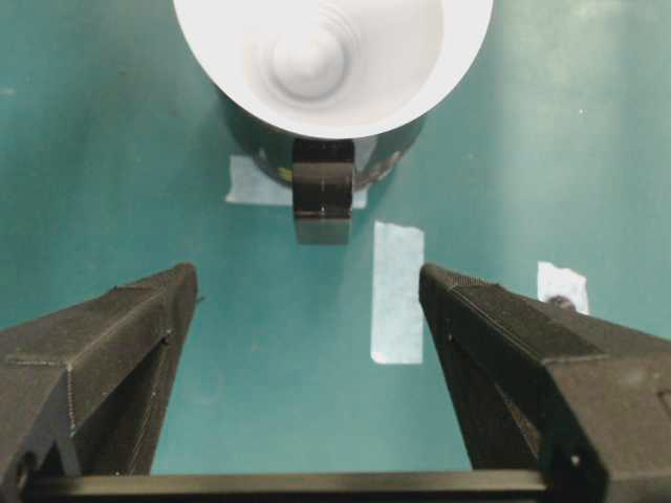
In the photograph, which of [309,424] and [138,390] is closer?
[138,390]

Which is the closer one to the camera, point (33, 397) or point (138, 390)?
point (33, 397)

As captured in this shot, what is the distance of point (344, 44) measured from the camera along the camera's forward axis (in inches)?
9.33

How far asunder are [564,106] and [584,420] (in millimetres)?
198

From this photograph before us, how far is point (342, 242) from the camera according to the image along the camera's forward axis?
20.6cm

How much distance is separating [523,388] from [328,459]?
14.6cm

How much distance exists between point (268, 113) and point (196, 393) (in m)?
0.111

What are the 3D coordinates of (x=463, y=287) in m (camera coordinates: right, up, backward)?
(0.027, -0.008, -0.129)

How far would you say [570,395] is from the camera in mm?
78

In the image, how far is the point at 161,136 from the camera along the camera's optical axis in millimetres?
249

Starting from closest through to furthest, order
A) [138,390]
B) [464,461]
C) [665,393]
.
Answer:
[665,393], [138,390], [464,461]

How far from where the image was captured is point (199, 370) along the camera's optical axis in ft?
0.761

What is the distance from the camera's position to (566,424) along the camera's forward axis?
7.7 centimetres

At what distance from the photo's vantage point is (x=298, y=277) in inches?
9.37

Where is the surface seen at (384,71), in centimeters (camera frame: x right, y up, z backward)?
(1.9, 5.6, -21.4)

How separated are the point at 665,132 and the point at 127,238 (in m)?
0.201

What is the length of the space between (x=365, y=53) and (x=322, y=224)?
2.99 inches

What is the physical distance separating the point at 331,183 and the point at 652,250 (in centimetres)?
13.0

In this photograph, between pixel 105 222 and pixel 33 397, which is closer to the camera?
pixel 33 397

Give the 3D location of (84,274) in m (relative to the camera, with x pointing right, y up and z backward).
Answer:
(-0.086, -0.010, -0.240)

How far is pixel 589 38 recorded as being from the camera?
9.97 inches

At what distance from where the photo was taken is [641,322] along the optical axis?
233 millimetres

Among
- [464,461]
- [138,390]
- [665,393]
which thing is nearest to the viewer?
[665,393]
